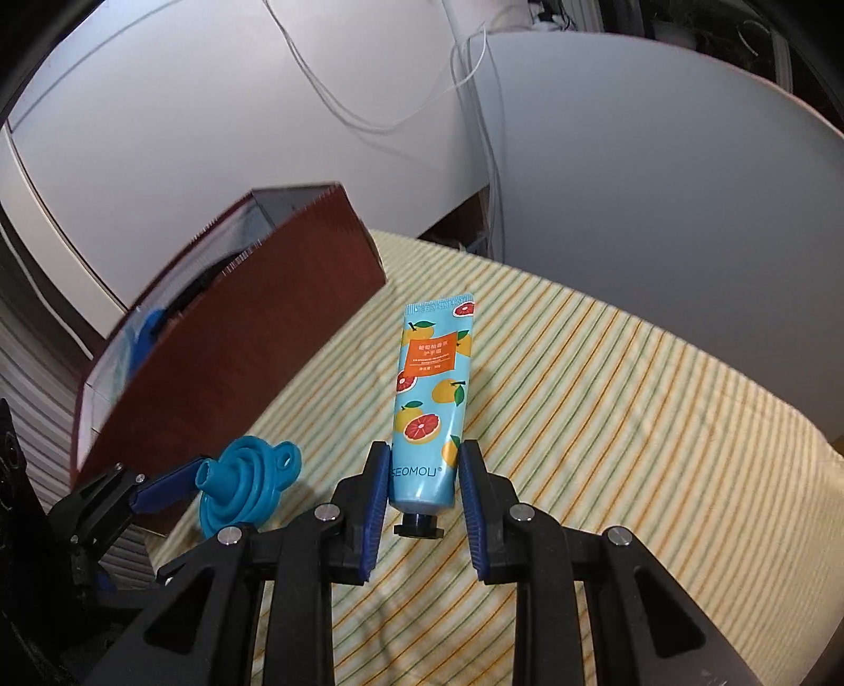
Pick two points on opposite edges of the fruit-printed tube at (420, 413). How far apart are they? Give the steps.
True span ≈ 2.4 cm
Edge pixels: (394, 411), (464, 417)
Span in pixels = √((464 − 394)² + (417 − 411)²) = 70 px
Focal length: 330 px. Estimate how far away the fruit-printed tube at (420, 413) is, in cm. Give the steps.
Distance from the camera = focal length × true span / span in pixels = 330 × 2.4 / 70 = 11.3 cm
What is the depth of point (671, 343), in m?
0.17
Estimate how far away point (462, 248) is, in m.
0.65
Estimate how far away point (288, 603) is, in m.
0.04
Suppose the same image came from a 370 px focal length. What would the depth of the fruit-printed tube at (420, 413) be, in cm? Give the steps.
Distance from the camera = focal length × true span / span in pixels = 370 × 2.4 / 70 = 12.7 cm
